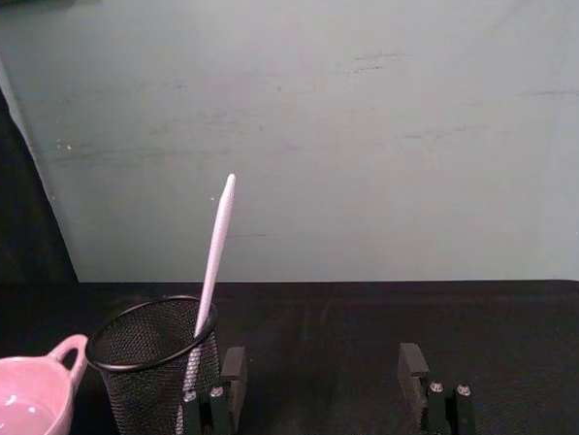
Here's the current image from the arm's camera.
- For pixel x=179, y=374 and pixel x=508, y=396, whose distance to the camera is larger? Reply in plain English.
- Pixel x=508, y=396, it's more distant.
- From the camera's viewpoint, is pixel x=104, y=394 closer in than pixel x=132, y=270? Write 1 for yes and 0 for no.
- 1
- How far away does pixel x=370, y=292 sit from the point where this was shot? Reply in plain English.
- Somewhere near 47.4 cm.
- Let me know the depth of pixel x=274, y=112. Reply in plain English.
- Pixel x=274, y=112 sits about 75.3 cm away.
- How far from the camera would you say pixel x=416, y=202 is? Reply in plain English.
- Its depth is about 76.0 cm.
- How far are pixel x=132, y=270 and pixel x=179, y=374 from each other? Reply in plain English.
- 77.7 cm or so.
